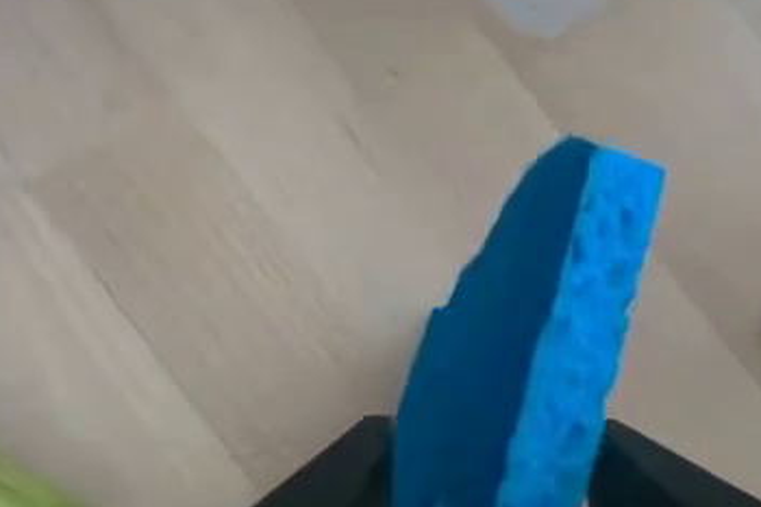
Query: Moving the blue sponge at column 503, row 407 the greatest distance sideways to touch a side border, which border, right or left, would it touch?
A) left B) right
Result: A)
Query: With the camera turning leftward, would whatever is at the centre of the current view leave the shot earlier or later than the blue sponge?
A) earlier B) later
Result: B)
